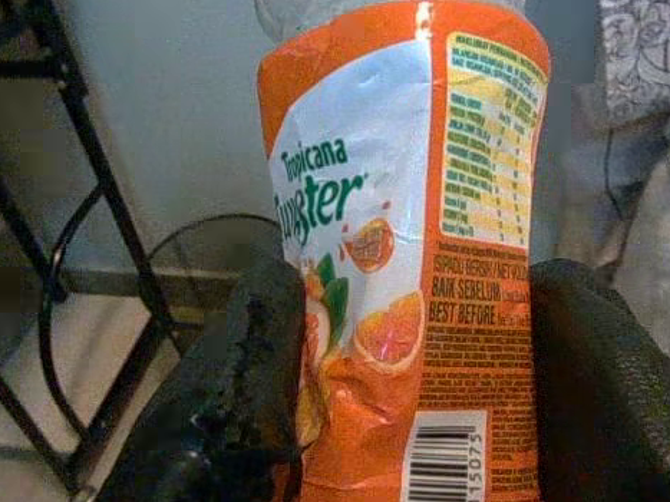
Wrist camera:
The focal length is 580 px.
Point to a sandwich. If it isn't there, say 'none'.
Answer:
none
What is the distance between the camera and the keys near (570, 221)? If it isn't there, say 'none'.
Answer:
none
Where in the image do you see the bottle, and how far from the camera (in centimeters)? If it isn't there, say 'none'.
Answer:
(400, 260), 7.9 centimetres
